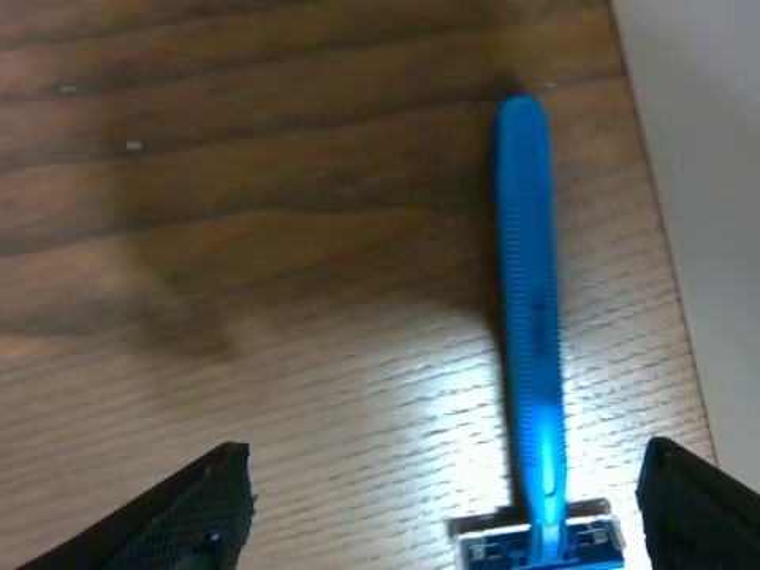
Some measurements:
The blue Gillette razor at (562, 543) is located 5.0 centimeters from the end effector's fingertips.
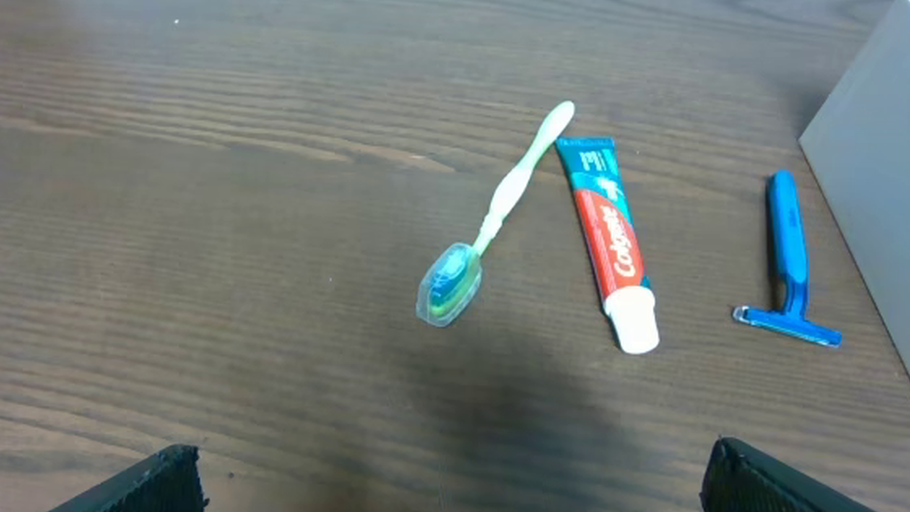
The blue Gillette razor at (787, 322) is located 21.0 centimeters from the end effector's fingertips.
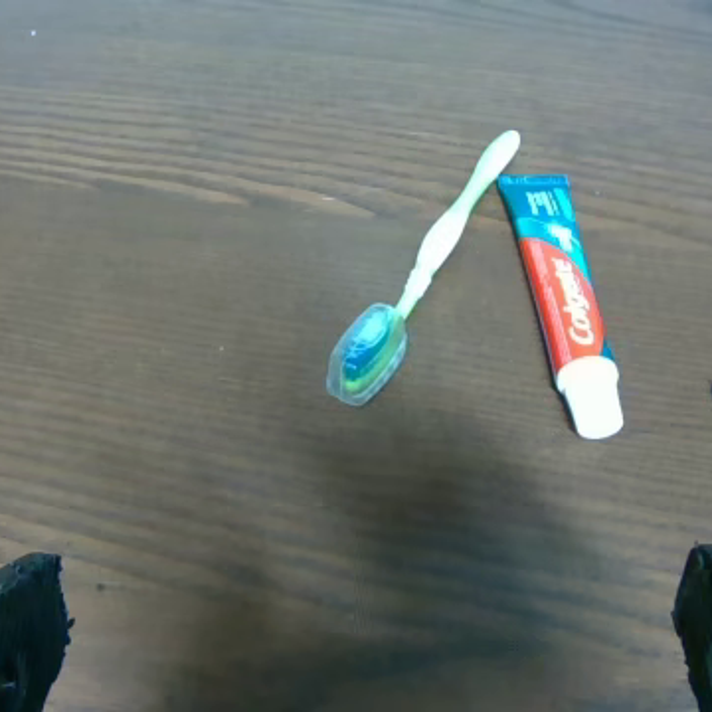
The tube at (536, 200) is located 23.9 centimeters from the end effector's fingertips.
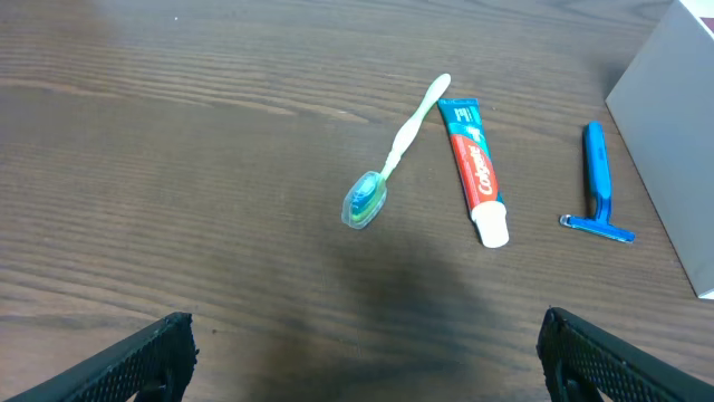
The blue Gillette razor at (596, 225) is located 20.9 centimeters from the end effector's fingertips.
